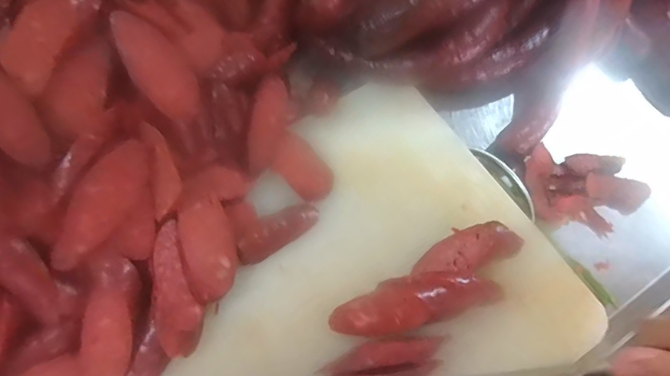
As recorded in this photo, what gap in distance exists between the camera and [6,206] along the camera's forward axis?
1.035ft

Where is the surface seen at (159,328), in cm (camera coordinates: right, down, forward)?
(-12.6, 10.1, 32.0)

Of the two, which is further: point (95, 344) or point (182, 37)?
point (182, 37)

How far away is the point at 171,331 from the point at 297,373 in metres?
0.097

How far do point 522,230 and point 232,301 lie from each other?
245 millimetres

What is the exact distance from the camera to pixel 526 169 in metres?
0.412

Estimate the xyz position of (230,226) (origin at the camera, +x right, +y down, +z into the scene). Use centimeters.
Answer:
(-8.4, 3.1, 36.0)

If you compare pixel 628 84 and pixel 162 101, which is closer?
pixel 162 101

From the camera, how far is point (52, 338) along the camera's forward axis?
1.065 feet

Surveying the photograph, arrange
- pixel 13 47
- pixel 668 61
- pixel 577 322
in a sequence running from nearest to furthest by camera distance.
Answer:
pixel 13 47 → pixel 577 322 → pixel 668 61

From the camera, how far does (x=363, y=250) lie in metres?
0.376

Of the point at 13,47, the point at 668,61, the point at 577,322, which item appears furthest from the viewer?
the point at 668,61

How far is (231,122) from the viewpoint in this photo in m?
0.371

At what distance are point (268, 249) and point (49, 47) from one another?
0.218 meters

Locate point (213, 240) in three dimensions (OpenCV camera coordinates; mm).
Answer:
(-95, 41, 349)

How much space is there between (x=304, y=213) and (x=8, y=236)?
214mm

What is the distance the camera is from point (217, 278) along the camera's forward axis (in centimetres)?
34.2

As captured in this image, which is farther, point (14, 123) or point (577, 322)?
point (577, 322)

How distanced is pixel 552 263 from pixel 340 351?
187mm

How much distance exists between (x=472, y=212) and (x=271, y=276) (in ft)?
0.583

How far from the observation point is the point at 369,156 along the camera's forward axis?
0.399m

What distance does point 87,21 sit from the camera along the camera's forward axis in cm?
33.2

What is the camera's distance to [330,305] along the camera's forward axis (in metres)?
0.356
